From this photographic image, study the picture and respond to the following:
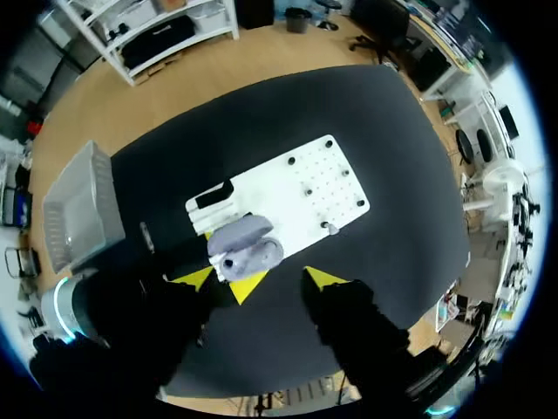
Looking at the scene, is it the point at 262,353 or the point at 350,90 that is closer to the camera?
the point at 262,353

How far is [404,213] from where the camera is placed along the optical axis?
0.31 m

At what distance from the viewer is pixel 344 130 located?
32.7 centimetres

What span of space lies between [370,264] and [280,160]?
10.15 inches

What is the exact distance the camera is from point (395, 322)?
0.927 feet

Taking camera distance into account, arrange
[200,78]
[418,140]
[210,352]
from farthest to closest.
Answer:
1. [200,78]
2. [418,140]
3. [210,352]

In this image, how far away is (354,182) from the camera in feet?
1.02

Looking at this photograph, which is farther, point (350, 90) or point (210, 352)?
point (350, 90)

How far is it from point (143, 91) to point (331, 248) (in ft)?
6.16

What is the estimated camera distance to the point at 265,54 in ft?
3.97

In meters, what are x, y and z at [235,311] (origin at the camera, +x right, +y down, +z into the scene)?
(-0.055, 0.190, 0.284)

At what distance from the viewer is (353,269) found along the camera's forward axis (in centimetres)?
29.7

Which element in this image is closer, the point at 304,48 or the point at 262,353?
the point at 262,353

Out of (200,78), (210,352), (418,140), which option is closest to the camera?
(210,352)

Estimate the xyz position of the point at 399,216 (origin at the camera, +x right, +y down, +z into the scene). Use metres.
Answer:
(0.273, 0.027, 0.309)

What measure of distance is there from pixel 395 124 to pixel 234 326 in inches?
21.87

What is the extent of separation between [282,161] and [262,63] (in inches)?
55.17

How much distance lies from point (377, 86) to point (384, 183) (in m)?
0.27

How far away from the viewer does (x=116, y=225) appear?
0.28m

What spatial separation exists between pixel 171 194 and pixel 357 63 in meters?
1.93

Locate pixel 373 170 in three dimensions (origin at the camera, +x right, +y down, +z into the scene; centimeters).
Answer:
(21.0, -6.6, 31.8)

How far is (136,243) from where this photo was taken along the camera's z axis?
0.979 feet

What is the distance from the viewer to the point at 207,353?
270mm
